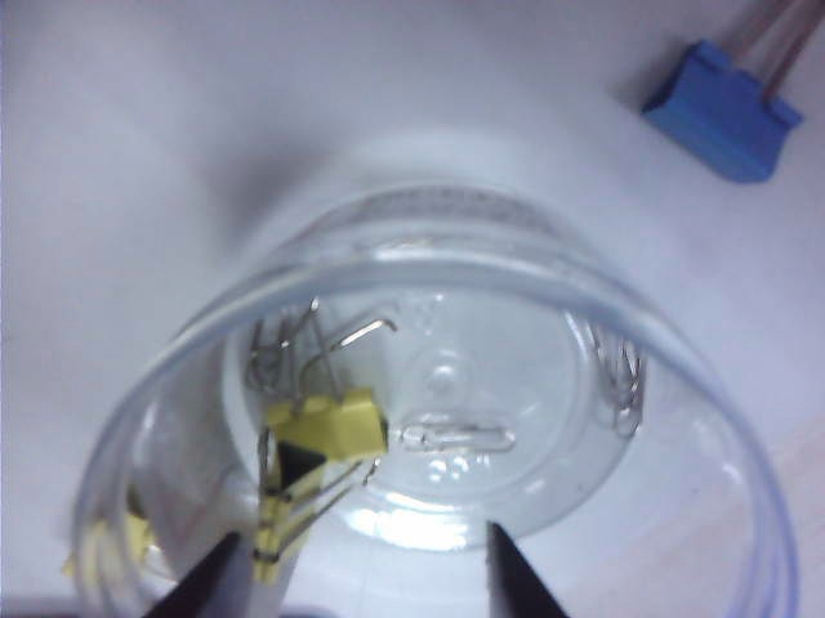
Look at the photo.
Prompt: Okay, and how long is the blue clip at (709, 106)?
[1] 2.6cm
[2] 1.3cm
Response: 1

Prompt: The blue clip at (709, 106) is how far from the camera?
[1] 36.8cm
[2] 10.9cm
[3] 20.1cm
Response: 2

